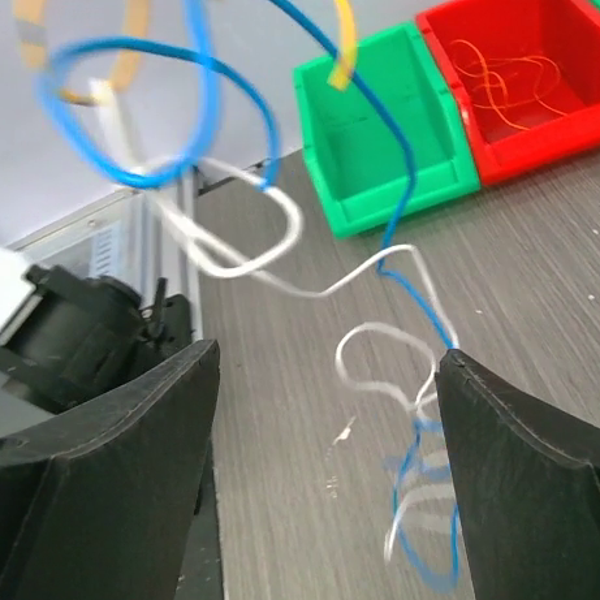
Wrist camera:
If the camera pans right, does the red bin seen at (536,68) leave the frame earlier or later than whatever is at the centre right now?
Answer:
later
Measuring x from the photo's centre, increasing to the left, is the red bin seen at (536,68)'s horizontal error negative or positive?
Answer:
negative
